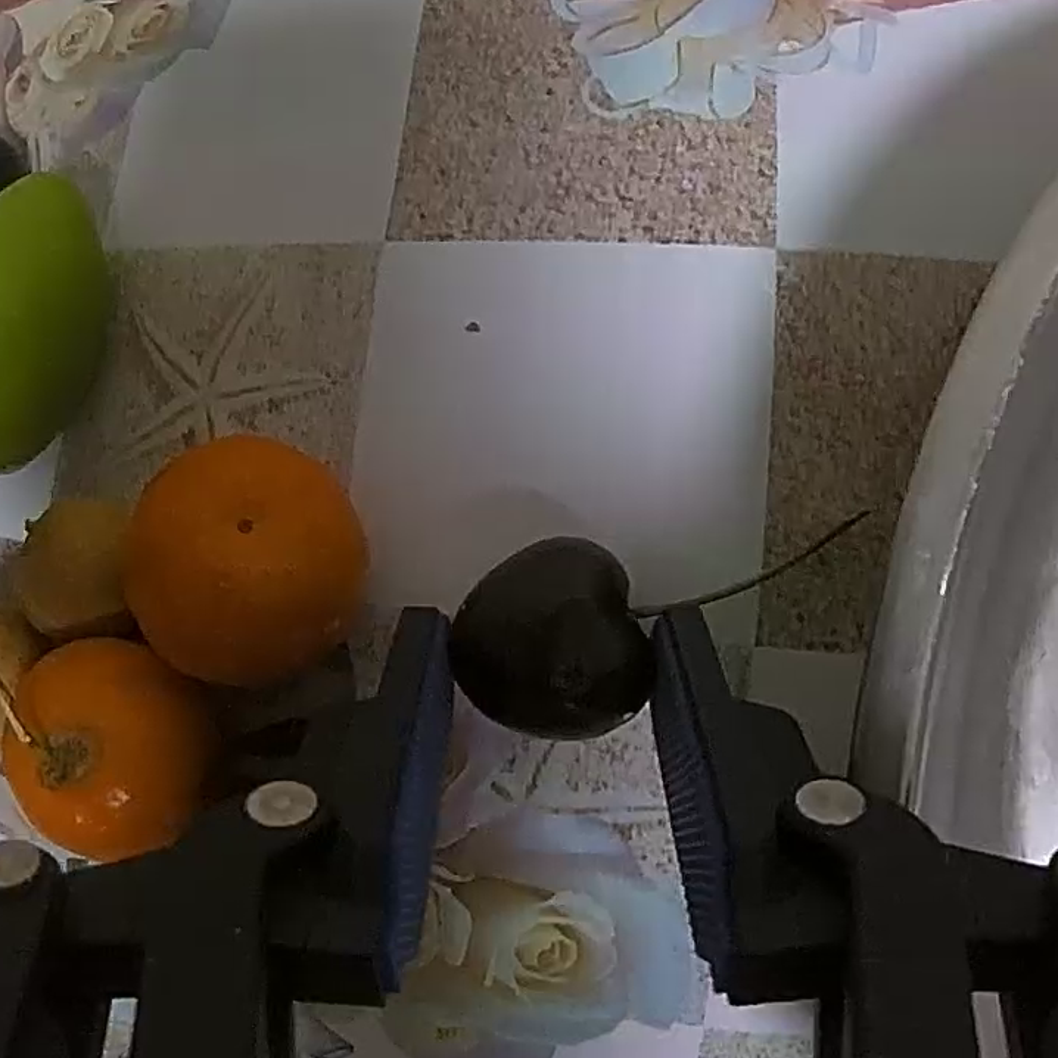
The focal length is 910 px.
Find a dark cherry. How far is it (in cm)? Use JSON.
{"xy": [553, 637], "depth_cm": 11.7}
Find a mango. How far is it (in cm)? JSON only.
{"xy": [6, 317], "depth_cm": 13.8}
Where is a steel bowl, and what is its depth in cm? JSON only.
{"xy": [988, 349], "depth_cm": 9.8}
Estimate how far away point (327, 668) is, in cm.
14.0
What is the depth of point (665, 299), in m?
0.142
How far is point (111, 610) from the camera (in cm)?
13.5
